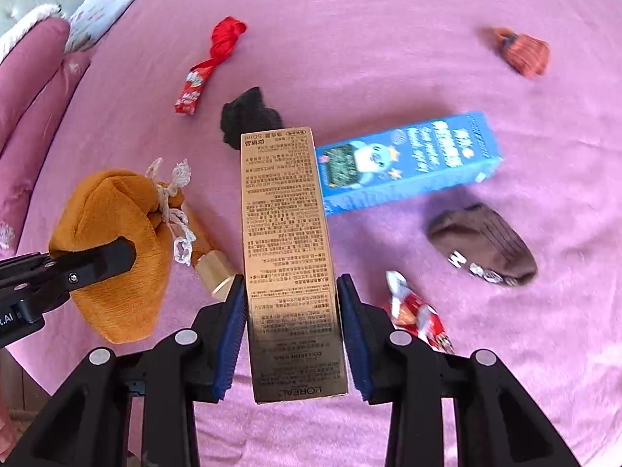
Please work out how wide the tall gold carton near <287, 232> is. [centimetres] 3.5 cm or so.
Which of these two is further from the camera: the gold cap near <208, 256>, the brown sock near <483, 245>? The gold cap is farther.
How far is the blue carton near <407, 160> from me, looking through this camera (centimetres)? Around 20.7 cm.
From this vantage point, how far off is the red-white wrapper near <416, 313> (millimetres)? The red-white wrapper near <416, 313> sits about 167 mm away.
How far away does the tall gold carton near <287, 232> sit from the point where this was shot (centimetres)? Roughly 12.0 cm.
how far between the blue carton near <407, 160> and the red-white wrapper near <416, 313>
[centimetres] About 11.1 cm apart.
